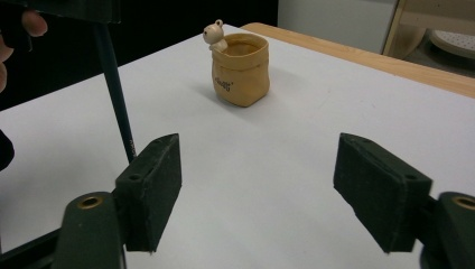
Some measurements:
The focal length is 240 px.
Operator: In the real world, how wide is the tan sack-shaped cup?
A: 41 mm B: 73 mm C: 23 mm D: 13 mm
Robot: B
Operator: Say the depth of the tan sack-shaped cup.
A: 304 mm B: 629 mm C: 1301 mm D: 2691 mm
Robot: A
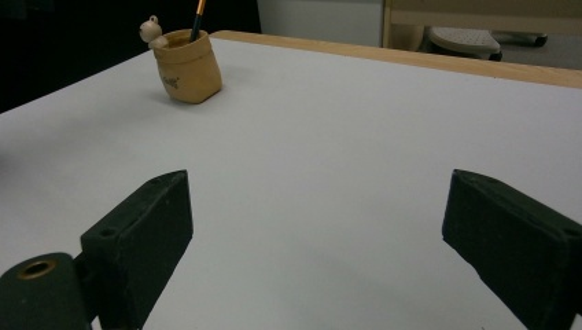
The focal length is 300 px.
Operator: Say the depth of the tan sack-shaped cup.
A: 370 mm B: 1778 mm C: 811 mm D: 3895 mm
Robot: A
